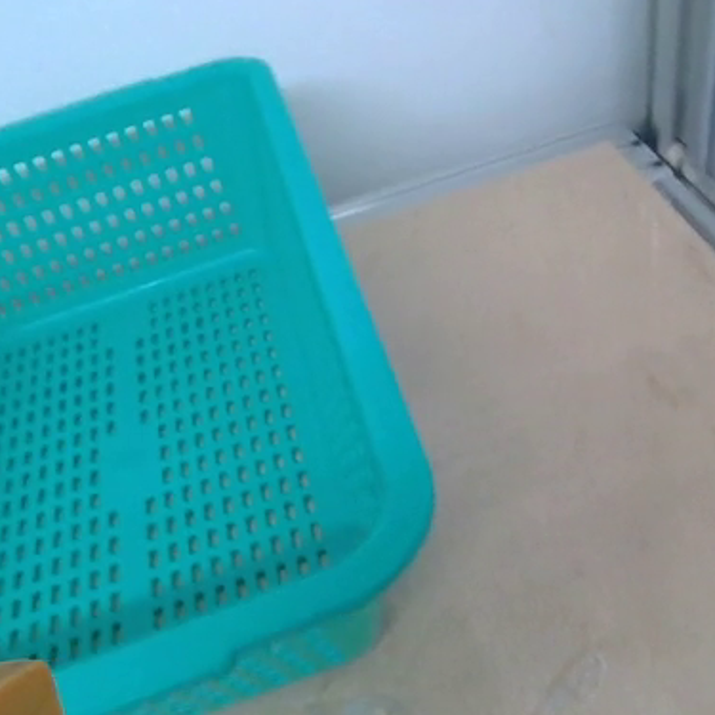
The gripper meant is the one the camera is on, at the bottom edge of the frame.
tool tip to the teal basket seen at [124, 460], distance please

12.5 inches, roughly.

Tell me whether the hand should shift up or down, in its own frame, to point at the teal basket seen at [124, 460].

It's down in the gripper's frame.

